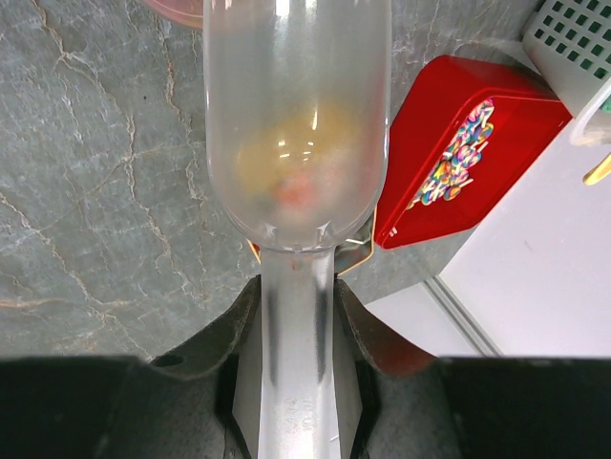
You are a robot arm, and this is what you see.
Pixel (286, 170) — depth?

11 centimetres

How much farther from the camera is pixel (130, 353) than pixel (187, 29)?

22 centimetres

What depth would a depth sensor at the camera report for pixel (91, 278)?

30 centimetres

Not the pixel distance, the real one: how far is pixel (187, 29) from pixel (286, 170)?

14 centimetres

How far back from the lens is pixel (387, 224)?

37 centimetres

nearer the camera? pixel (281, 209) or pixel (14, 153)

pixel (281, 209)

